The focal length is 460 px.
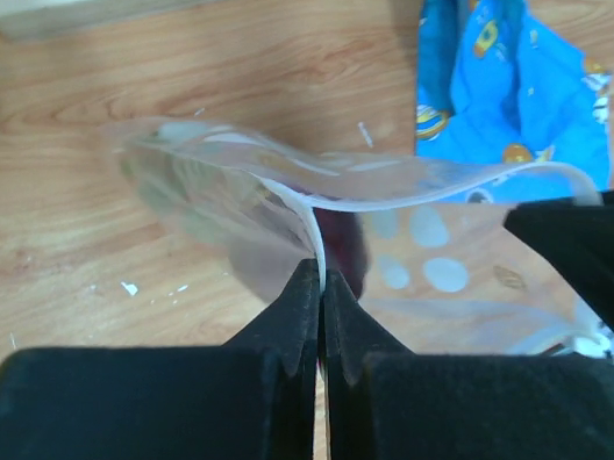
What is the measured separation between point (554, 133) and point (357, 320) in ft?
1.549

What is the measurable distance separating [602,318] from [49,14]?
1.272ft

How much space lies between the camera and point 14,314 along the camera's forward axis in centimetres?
35.9

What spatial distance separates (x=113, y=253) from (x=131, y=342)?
0.248ft

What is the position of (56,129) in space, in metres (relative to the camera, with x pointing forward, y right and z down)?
(0.359, -0.197, -0.079)

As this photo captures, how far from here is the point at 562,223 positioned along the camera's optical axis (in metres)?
0.201

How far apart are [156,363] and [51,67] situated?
1.302 ft

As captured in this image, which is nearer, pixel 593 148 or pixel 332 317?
pixel 332 317

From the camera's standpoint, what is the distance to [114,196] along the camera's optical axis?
0.375m

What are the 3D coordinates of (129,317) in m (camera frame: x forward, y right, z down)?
(0.383, -0.147, 0.073)

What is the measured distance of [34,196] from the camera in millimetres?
358

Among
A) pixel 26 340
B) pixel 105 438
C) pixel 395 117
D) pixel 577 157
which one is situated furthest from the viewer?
pixel 577 157

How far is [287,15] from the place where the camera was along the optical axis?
0.407 metres

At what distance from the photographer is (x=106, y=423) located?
0.031m

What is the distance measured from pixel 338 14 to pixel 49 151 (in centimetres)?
27.9

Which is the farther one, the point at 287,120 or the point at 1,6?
the point at 287,120

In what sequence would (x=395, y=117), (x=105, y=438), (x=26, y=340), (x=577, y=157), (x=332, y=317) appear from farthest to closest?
(x=577, y=157)
(x=395, y=117)
(x=26, y=340)
(x=332, y=317)
(x=105, y=438)

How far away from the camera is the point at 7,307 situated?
0.357 meters

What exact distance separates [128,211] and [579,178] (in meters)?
0.325

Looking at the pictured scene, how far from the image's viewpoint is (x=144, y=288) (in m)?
0.386

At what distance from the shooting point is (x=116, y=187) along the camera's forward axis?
375mm

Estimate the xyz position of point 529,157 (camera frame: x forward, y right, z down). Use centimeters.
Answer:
(46.9, 23.6, -7.7)

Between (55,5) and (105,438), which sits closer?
(105,438)
